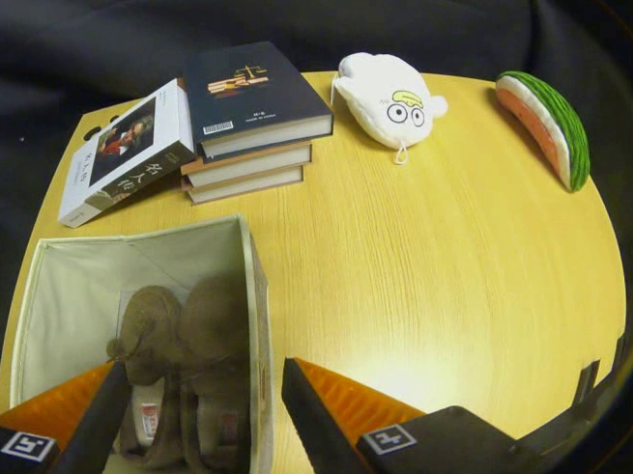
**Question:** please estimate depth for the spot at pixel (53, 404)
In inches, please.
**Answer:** Approximately 2.9 inches

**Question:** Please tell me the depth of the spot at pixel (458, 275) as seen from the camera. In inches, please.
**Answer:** Approximately 15.1 inches

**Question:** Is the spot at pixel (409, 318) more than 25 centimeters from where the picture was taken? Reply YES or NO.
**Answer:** YES

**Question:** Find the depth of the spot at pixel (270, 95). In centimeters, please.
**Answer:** Approximately 37.2 centimeters

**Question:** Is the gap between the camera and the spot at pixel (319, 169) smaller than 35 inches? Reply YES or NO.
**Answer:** YES

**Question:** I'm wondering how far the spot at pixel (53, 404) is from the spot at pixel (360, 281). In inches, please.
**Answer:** Approximately 13.4 inches

